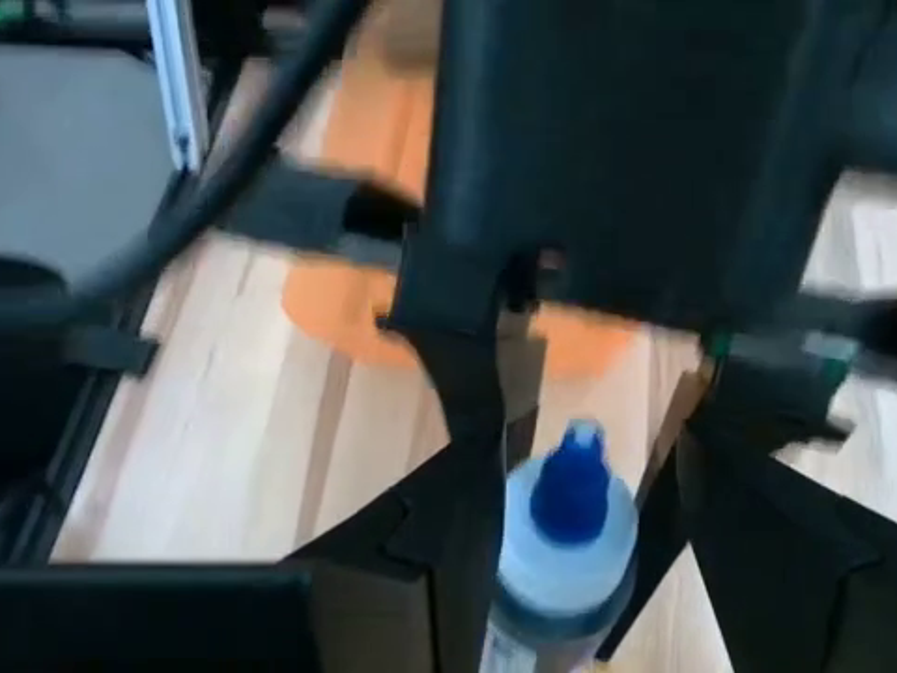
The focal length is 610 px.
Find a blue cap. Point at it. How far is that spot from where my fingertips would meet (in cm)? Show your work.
Where the fingertips would meet: at (595, 441), depth ≈ 10.9 cm
Blue cap: at (576, 475), depth ≈ 10.6 cm
Forward = object depth − fingertip depth = 10.6 − 10.9 = -0.3 cm
Right of the fingertips ≈ -0.4 cm
Down from the fingertips ≈ 0.5 cm
Straight-line distance = √(forward² + right² + down²) = √((-0.3)² + (-0.4)² + 0.5²) = 0.7 cm
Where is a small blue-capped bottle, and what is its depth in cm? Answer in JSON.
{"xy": [567, 571], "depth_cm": 11.2}
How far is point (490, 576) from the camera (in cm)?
8.9
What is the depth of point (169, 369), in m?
0.373
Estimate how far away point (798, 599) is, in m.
0.066
